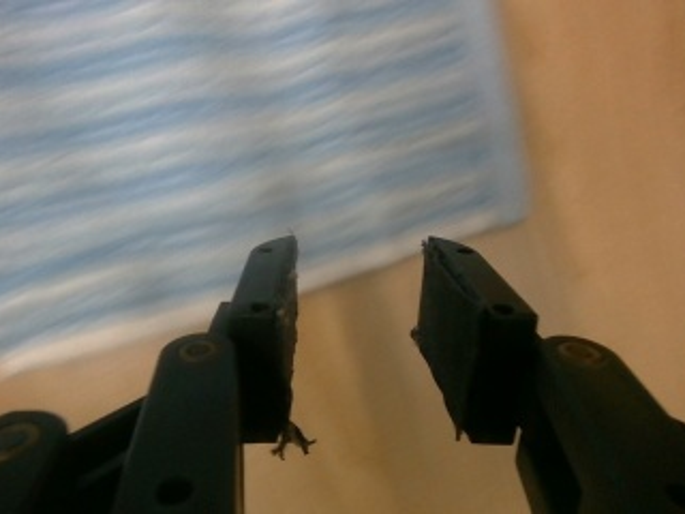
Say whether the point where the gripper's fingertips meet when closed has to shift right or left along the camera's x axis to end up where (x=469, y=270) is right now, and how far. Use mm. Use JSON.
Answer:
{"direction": "right", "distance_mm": 22}

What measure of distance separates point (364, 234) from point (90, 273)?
0.097 m

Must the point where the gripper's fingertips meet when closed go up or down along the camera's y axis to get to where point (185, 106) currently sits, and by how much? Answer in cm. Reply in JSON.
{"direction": "up", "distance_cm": 5.7}

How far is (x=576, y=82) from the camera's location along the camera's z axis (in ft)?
0.578

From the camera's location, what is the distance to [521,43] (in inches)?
6.71

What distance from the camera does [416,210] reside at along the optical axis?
0.566 feet

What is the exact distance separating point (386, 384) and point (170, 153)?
0.380 ft

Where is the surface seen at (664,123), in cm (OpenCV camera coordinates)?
(12.3, -5.1, 18.5)

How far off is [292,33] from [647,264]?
16.3cm

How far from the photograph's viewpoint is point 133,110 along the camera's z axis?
151 mm

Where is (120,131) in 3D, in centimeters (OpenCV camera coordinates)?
(-7.4, -4.2, 15.1)

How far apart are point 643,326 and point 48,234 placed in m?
0.229

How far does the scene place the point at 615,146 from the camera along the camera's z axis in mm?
182

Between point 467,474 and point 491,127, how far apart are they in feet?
0.450

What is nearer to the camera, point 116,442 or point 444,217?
point 116,442

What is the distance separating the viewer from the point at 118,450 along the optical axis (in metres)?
0.063

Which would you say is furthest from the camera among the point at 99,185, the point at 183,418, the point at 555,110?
the point at 555,110

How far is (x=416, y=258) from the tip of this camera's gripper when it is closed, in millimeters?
67

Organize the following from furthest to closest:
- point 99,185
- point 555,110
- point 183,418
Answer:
point 555,110
point 99,185
point 183,418

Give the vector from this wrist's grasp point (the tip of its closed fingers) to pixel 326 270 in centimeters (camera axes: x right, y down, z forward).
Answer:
(-0.8, -0.1, 5.7)

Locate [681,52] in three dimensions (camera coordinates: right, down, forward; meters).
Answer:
(0.127, -0.077, 0.181)

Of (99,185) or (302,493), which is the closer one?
(99,185)

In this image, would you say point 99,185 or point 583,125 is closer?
point 99,185

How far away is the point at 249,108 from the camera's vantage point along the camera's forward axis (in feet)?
0.515

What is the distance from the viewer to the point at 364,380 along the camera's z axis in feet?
0.586

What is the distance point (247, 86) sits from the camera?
156mm
